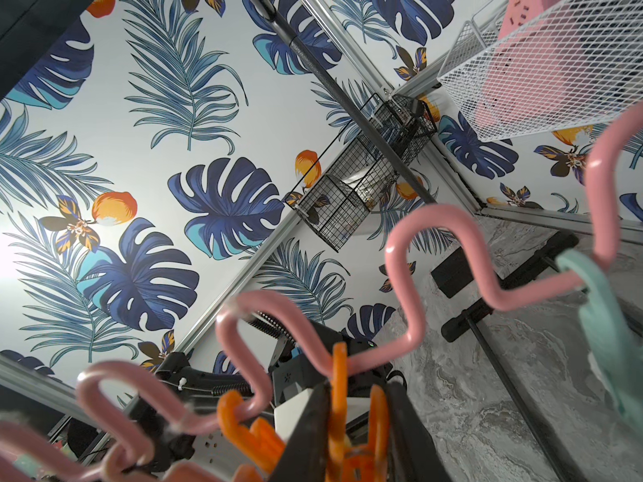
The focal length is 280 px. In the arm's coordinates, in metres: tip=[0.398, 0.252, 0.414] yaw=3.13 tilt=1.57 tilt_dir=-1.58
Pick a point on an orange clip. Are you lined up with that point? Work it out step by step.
Orange clip: at (376, 431)
Where the gripper would land if lowered straight down: (371, 406)
Offset right in the picture ≈ -0.001 m
Offset up in the picture ≈ -0.006 m
Picture right, in the arm's axes = (cos(yaw), sin(yaw)) = (cos(3.13), sin(3.13)) = (-1.000, 0.012)
Picture up, in the arm's axes = (-sin(yaw), cos(yaw)) = (-0.012, -1.000)
Move = offset right * picture right + offset up * picture up = -0.001 * (-1.000, 0.012) + (-0.006) * (-0.012, -1.000) = (0.001, 0.006) m
Goal = tip + move = (0.398, 0.252) + (0.001, 0.006) = (0.399, 0.258) m
Distance to move = sqrt(0.001^2 + 0.006^2) = 0.006 m
Lined up (within 0.02 m)? 0.006 < 0.02, so yes
